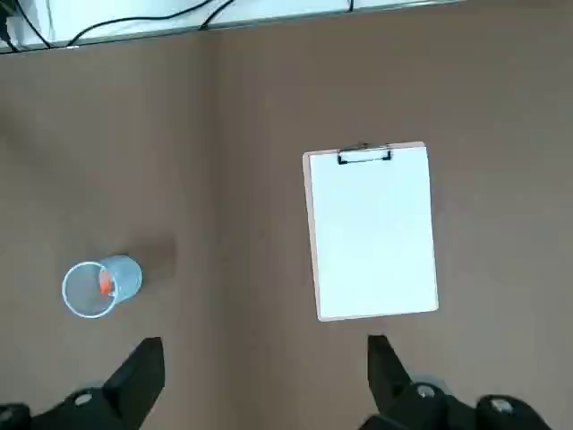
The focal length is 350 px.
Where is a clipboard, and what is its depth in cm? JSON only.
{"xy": [372, 231], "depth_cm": 63.0}
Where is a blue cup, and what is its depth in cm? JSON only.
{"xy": [101, 287], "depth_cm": 59.4}
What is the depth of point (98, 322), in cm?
64.1
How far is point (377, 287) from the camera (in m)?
0.633
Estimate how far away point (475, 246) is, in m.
0.629
